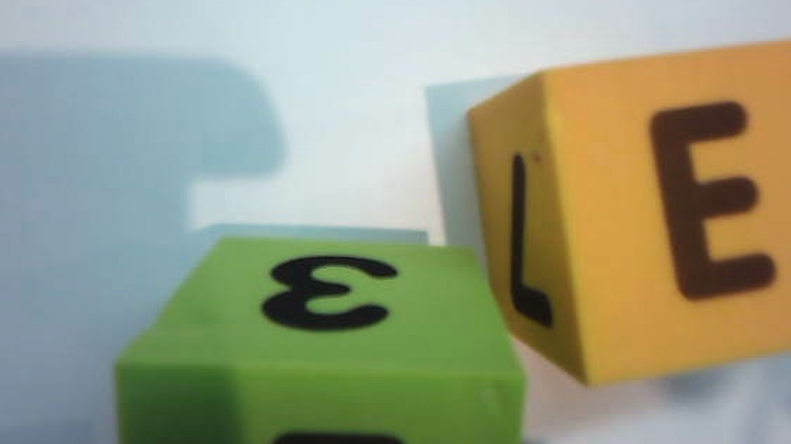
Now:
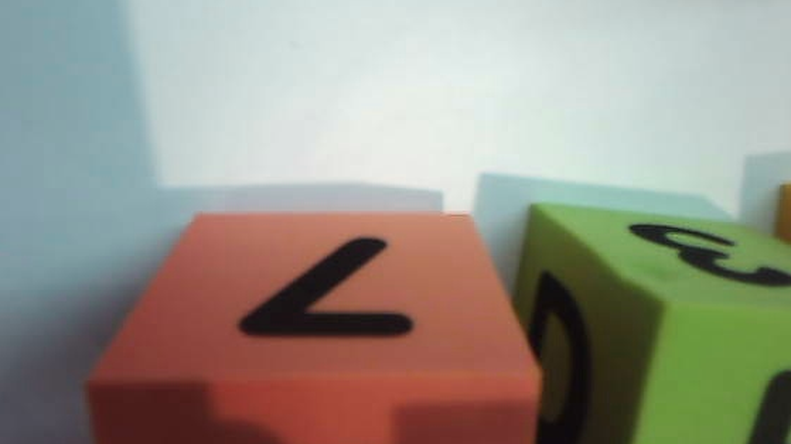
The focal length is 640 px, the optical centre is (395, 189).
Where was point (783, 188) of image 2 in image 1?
[466, 115]
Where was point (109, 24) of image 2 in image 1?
out of view
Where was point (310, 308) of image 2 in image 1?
on the gripper
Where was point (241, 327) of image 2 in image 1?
on the gripper
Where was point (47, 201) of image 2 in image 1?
out of view
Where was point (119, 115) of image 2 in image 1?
out of view
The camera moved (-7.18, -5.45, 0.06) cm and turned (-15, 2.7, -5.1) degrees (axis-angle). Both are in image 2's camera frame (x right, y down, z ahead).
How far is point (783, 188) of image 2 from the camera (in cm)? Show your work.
Match in image 1: (466, 115)
Lens distortion: small
With the camera's turn undone = (466, 115) rotated by (15, -2.7, 5.1) degrees = (454, -57)
Disparity in x = 454 − 783 = -329 px
Pixels from centre = 454 − 395 = 59 px
Depth = (focal length × move right − pixels from centre × move ahead) ÷ disparity = (640 × (-7.18) − 59 × 0.06) ÷ (-329) = (-4595.2 − 3.54) ÷ (-329) = -4598.74 ÷ (-329) = 14.0 cm
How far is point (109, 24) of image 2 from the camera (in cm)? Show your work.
Match in image 1: out of view, so can't triangulate
Estimated depth ≈ 11.2 cm
